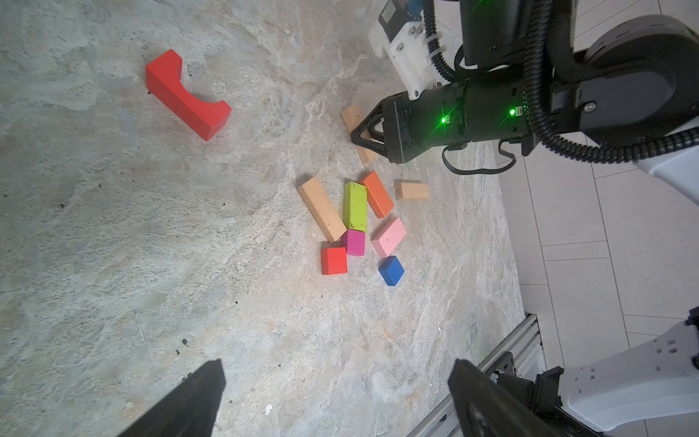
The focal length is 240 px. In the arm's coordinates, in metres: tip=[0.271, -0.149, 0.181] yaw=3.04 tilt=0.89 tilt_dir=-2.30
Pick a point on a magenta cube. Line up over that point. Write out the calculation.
Magenta cube: at (353, 237)
Going straight down, the gripper lands at: (226, 325)
Error right in the picture: about 0.142 m
Error up in the picture: about 0.091 m
Picture right, in the arm's axes = (cos(yaw), sin(yaw)) = (cos(3.04), sin(3.04)) = (-0.995, 0.101)
Picture up, in the arm's axes = (-sin(yaw), cos(yaw)) = (-0.101, -0.995)
Move = error right * picture right + error up * picture up = 0.142 * (-0.995, 0.101) + 0.091 * (-0.101, -0.995) = (-0.150, -0.076) m
Target = tip + move = (0.271, -0.149) + (-0.150, -0.076) = (0.121, -0.225) m
Distance to move = sqrt((-0.150)^2 + (-0.076)^2) = 0.168 m
Lined up already (within 0.02 m)? 0.168 >= 0.02, so no
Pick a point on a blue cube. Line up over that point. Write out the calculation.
Blue cube: at (391, 270)
Going straight down, the gripper lands at: (226, 325)
Error right in the picture: about 0.214 m
Error up in the picture: about 0.054 m
Picture right, in the arm's axes = (cos(yaw), sin(yaw)) = (cos(3.04), sin(3.04)) = (-0.995, 0.101)
Picture up, in the arm's axes = (-sin(yaw), cos(yaw)) = (-0.101, -0.995)
Move = error right * picture right + error up * picture up = 0.214 * (-0.995, 0.101) + 0.054 * (-0.101, -0.995) = (-0.218, -0.032) m
Target = tip + move = (0.271, -0.149) + (-0.218, -0.032) = (0.053, -0.181) m
Distance to move = sqrt((-0.218)^2 + (-0.032)^2) = 0.220 m
Lined up already (within 0.02 m)? 0.220 >= 0.02, so no
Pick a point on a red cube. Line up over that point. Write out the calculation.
Red cube: at (333, 255)
Going straight down, the gripper lands at: (226, 325)
Error right in the picture: about 0.111 m
Error up in the picture: about 0.067 m
Picture right, in the arm's axes = (cos(yaw), sin(yaw)) = (cos(3.04), sin(3.04)) = (-0.995, 0.101)
Picture up, in the arm's axes = (-sin(yaw), cos(yaw)) = (-0.101, -0.995)
Move = error right * picture right + error up * picture up = 0.111 * (-0.995, 0.101) + 0.067 * (-0.101, -0.995) = (-0.117, -0.055) m
Target = tip + move = (0.271, -0.149) + (-0.117, -0.055) = (0.154, -0.204) m
Distance to move = sqrt((-0.117)^2 + (-0.055)^2) = 0.129 m
Lined up already (within 0.02 m)? 0.129 >= 0.02, so no
